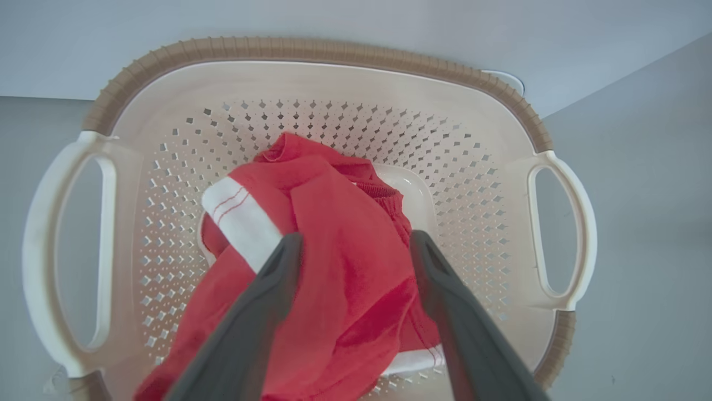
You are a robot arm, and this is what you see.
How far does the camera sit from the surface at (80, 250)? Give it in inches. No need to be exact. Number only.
10
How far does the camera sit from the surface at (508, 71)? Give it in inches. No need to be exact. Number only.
10
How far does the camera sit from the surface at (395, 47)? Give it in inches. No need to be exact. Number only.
8
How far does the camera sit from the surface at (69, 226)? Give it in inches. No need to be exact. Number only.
10
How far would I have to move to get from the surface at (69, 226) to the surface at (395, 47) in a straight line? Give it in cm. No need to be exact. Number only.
34
